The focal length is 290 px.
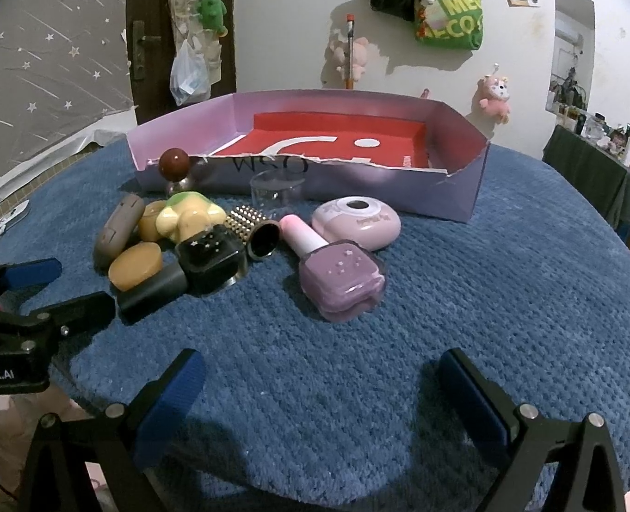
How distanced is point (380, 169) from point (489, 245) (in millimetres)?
94

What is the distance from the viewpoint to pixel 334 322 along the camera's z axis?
13.0cm

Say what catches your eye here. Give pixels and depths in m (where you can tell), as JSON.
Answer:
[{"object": "purple bottle", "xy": [341, 280], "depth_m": 0.127}, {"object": "ball-topped jar", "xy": [176, 169], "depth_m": 0.192}, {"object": "box", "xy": [459, 194], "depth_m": 0.181}, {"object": "clear cup", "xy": [276, 189]}]

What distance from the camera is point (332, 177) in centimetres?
19.7

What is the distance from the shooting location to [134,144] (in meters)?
0.23

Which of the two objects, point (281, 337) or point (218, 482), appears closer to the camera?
point (218, 482)

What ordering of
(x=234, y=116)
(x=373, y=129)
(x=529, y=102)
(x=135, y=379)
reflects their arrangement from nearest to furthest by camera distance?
(x=135, y=379) < (x=373, y=129) < (x=234, y=116) < (x=529, y=102)

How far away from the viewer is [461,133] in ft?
0.74

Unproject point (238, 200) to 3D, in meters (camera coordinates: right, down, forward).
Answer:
(-0.063, -0.047, 0.226)

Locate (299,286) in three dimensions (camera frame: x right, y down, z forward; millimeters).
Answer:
(-8, 16, 150)

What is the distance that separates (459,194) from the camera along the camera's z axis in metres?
0.18

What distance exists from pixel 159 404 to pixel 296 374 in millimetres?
57

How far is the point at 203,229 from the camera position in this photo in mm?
164

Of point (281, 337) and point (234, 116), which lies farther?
point (234, 116)

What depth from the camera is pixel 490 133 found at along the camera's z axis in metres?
1.21

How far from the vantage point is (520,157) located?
38.5 cm

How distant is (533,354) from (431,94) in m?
1.49

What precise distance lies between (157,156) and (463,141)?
314mm
